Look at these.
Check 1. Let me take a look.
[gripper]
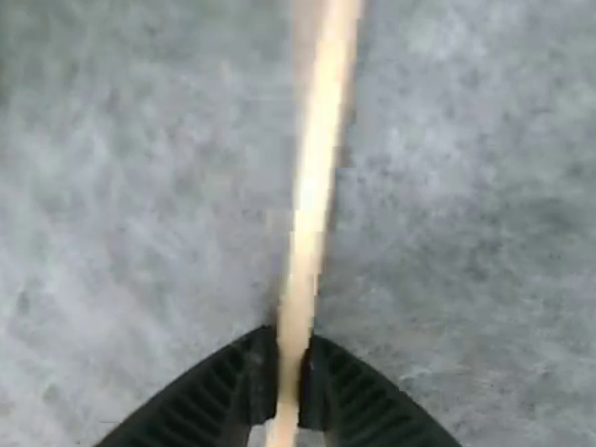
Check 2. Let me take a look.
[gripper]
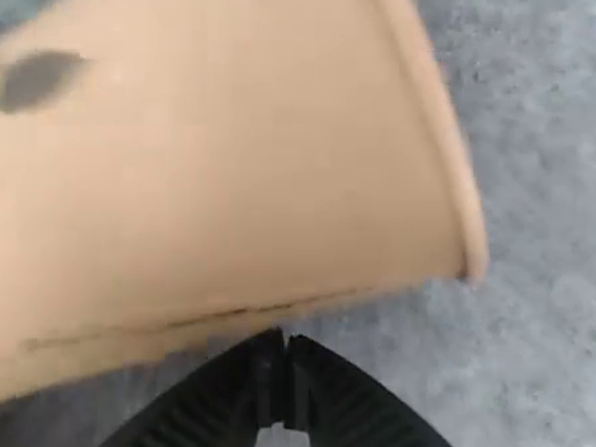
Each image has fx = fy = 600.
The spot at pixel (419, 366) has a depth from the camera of 6 inches.
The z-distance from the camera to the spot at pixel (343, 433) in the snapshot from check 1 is 4 inches.
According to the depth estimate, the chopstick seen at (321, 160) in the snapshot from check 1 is 4 inches from the camera.
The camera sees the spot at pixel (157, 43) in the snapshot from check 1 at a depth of 4 inches.
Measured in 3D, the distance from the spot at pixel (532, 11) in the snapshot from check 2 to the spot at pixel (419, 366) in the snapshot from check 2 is 3 inches.
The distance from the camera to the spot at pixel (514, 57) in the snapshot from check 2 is 6 inches.
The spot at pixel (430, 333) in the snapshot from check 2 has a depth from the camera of 6 inches.
